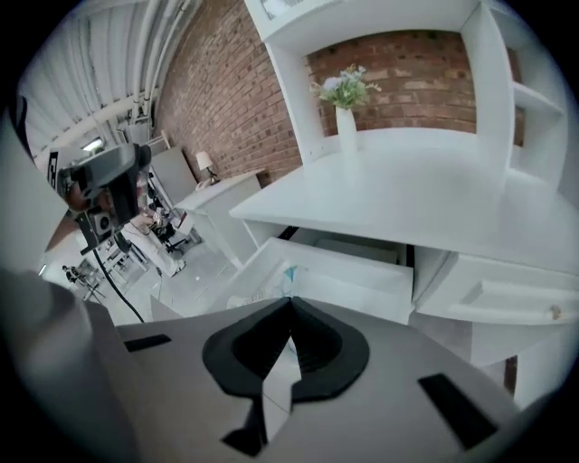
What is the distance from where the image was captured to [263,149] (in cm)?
94.0

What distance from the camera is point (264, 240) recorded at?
1.311 feet

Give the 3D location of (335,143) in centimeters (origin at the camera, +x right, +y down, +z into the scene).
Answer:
(21.9, -42.8, 58.8)

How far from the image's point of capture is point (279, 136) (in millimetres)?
808

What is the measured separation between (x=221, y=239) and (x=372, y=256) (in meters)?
0.923

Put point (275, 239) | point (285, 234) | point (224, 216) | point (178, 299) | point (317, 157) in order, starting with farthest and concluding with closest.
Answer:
point (178, 299) > point (224, 216) > point (317, 157) > point (285, 234) > point (275, 239)

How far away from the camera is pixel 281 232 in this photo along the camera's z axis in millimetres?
453

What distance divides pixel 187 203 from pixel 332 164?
3.971 feet

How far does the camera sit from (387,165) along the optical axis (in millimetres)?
289

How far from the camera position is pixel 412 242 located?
11.5 centimetres

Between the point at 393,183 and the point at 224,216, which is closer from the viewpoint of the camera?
the point at 393,183

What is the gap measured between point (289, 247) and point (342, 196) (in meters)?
0.182

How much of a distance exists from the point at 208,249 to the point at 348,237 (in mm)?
1918

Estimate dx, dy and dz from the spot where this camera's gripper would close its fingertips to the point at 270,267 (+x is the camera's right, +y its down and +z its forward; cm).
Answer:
(-5.0, 5.4, 28.0)

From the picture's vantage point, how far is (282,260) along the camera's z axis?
40.7 cm

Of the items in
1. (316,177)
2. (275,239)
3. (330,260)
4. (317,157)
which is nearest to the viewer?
(330,260)

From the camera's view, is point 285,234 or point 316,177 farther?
point 285,234

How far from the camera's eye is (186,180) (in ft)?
5.683

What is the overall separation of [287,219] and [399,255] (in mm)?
322

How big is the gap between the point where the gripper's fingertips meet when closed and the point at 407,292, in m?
0.206

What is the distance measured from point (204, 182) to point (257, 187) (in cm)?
107.1

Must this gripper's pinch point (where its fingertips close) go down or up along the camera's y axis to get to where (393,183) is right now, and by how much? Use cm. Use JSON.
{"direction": "up", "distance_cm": 13.9}

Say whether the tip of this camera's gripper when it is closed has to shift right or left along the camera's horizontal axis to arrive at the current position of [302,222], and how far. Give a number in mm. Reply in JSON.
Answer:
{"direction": "right", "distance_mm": 24}

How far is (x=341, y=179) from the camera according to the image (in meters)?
0.276

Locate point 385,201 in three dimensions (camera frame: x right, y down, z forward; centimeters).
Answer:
(13.5, -4.1, 16.9)

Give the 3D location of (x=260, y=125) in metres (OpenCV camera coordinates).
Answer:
(-0.216, -0.747, 0.819)

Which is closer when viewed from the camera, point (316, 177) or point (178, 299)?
point (316, 177)
